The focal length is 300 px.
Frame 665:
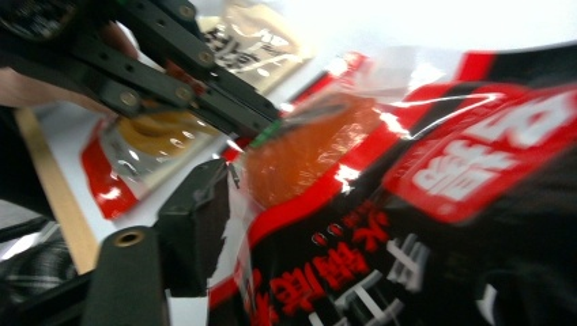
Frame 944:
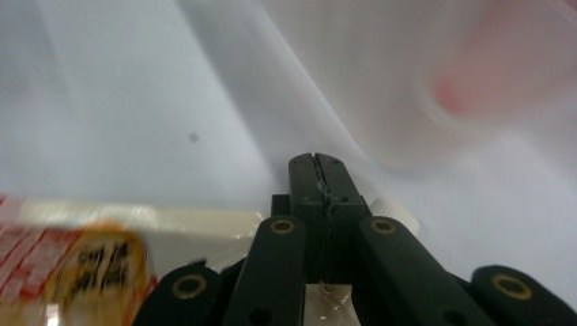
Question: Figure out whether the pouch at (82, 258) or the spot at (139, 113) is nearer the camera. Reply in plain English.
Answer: The pouch at (82, 258) is closest.

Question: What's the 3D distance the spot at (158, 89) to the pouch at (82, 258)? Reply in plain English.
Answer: I'd say 75 mm.

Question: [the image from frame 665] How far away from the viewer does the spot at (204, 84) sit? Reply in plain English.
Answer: Looks like 142 mm.

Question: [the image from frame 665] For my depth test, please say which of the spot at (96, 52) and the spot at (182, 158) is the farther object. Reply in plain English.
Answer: It would be the spot at (182, 158).

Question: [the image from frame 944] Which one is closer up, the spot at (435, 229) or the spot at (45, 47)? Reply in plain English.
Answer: The spot at (435, 229) sits closer.

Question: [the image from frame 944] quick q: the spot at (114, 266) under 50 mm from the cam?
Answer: No.

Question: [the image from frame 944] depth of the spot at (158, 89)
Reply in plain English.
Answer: It's roughly 132 mm from the lens.

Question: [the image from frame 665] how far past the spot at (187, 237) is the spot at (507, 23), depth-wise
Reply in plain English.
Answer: That's about 84 mm.

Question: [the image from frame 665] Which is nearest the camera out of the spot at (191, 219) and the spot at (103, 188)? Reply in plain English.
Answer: the spot at (191, 219)

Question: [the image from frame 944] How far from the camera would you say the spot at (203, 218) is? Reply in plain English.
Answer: 97 mm or so.

